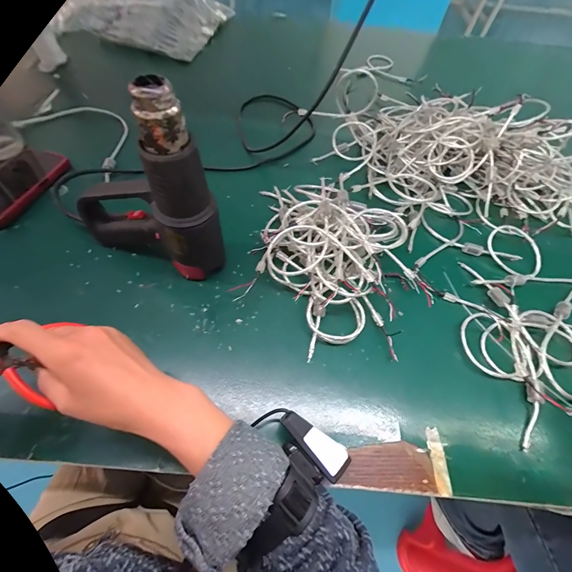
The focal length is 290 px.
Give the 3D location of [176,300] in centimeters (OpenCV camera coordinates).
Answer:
(-14.3, 1.9, 37.6)

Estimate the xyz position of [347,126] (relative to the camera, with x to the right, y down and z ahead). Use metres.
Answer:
(0.114, -0.297, 0.539)

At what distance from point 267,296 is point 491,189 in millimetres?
429

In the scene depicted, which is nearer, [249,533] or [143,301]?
[249,533]

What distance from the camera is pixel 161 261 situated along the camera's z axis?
15.86 inches

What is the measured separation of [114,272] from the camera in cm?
38.9

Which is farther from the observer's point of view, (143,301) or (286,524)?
(143,301)

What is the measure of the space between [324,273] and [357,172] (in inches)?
9.84

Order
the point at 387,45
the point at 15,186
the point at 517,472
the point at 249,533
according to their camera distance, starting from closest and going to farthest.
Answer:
the point at 249,533
the point at 517,472
the point at 15,186
the point at 387,45

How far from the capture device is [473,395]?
35.9 cm

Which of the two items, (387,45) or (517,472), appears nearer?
(517,472)

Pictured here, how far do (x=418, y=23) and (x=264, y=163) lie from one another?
1377 mm

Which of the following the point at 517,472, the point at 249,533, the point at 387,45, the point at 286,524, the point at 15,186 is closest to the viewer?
the point at 249,533

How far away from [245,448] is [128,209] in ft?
0.975

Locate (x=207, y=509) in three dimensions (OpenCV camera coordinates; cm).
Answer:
(-5.6, 16.0, 20.6)

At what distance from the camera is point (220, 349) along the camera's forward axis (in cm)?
35.0

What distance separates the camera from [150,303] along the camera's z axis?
0.375 m

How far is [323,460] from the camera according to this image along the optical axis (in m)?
0.263

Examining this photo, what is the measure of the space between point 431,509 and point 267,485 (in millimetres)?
823

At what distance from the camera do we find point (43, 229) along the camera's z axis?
0.406 meters

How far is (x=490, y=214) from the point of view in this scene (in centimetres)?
50.9

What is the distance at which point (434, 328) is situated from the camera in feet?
1.270

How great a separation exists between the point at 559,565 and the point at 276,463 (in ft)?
1.646
